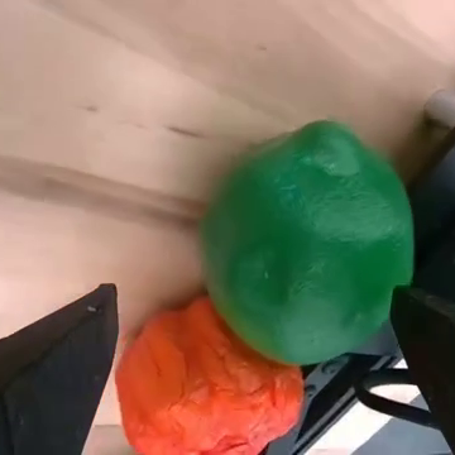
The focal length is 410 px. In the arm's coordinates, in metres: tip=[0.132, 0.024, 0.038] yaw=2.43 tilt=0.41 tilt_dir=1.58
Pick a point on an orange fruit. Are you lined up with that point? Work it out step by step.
Orange fruit: at (207, 384)
Spot straight below the gripper: (244, 263)
Gap right in the picture ~ -0.013 m
Gap up in the picture ~ -0.057 m
Picture right, in the arm's axes = (cos(yaw), sin(yaw)) = (cos(2.43), sin(2.43)) = (-0.757, 0.653)
Picture up, in the arm's axes = (-sin(yaw), cos(yaw)) = (-0.653, -0.757)
Move = gap right * picture right + gap up * picture up = -0.013 * (-0.757, 0.653) + (-0.057) * (-0.653, -0.757) = (0.047, 0.035) m
New position = tip + move = (0.132, 0.024) + (0.047, 0.035) = (0.179, 0.059) m
Distance to move = sqrt(0.047**2 + 0.035**2) = 0.059 m
Lined up (within 0.02 m)? 0.059 >= 0.02, so no
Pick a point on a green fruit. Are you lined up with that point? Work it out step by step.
Green fruit: at (309, 240)
Spot straight below the gripper: (244, 263)
Gap right in the picture ~ 0.016 m
Gap up in the picture ~ 0.009 m
Picture right, in the arm's axes = (cos(yaw), sin(yaw)) = (cos(2.43), sin(2.43)) = (-0.757, 0.653)
Picture up, in the arm's axes = (-sin(yaw), cos(yaw)) = (-0.653, -0.757)
Move = gap right * picture right + gap up * picture up = 0.016 * (-0.757, 0.653) + 0.009 * (-0.653, -0.757) = (-0.018, 0.004) m
New position = tip + move = (0.132, 0.024) + (-0.018, 0.004) = (0.114, 0.028) m
Distance to move = sqrt((-0.018)**2 + 0.004**2) = 0.018 m
Lined up (within 0.02 m)? 0.018 < 0.02, so yes
